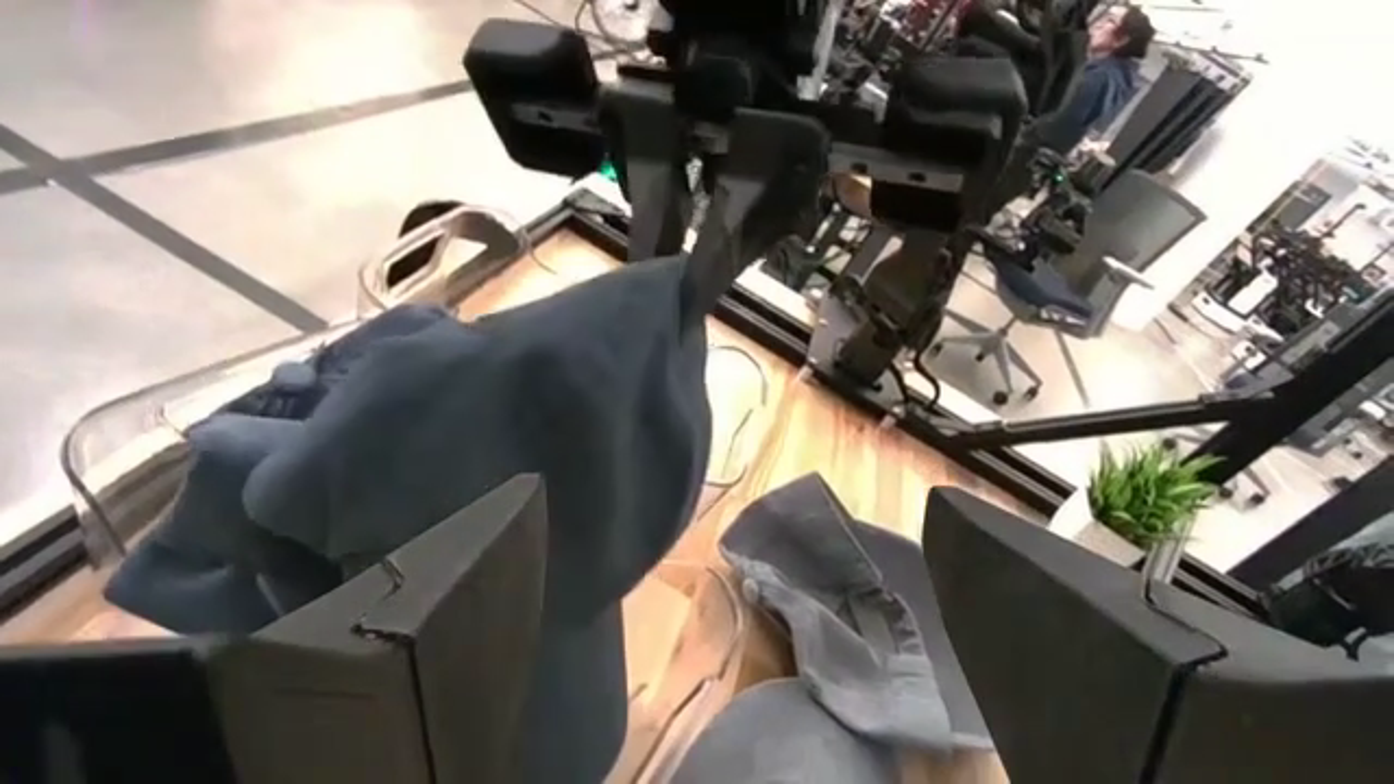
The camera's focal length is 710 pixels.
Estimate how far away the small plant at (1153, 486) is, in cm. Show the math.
Physical size ≈ 10.0 cm
Edges: (1153, 445), (1153, 545)
Apparent size = 545 - 445 = 100 px
Depth = focal length * physical size / apparent size = 710 * 10.0 / 100 = 71.0 cm
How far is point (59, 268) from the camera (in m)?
1.57
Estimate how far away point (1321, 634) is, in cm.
82.3
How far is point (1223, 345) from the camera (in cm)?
415.6
